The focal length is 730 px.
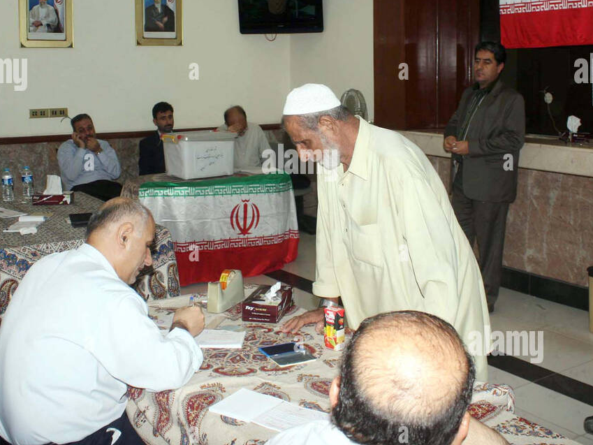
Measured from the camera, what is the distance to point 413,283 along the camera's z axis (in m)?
2.38

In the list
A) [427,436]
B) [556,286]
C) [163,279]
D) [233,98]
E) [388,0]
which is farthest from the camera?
[233,98]

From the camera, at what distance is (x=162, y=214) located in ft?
18.0

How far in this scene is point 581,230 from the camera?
5.18 metres

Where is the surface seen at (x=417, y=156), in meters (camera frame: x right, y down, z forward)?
(0.39, -0.22, 2.37)

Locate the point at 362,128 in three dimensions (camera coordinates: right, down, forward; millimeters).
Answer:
(218, -308, 2392)

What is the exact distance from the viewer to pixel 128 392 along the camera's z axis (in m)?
2.20

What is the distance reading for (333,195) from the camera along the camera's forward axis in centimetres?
256

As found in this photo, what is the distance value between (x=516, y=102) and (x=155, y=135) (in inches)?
136

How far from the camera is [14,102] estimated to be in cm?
689

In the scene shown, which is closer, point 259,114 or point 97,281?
point 97,281

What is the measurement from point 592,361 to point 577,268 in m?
1.15

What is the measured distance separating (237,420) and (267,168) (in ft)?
14.5

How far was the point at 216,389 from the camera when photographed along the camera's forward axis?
2.10 m

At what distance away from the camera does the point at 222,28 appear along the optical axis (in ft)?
26.0

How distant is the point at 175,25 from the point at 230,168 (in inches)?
98.9

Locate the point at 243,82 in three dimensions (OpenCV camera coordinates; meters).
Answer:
(-0.60, -1.57, 8.17)

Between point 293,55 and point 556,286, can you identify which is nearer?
point 556,286

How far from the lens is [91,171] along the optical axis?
243 inches

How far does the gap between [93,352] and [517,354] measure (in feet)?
9.98

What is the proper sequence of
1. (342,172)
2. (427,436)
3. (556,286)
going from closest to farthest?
(427,436), (342,172), (556,286)

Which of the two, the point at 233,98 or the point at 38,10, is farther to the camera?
the point at 233,98

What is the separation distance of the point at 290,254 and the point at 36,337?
430 centimetres
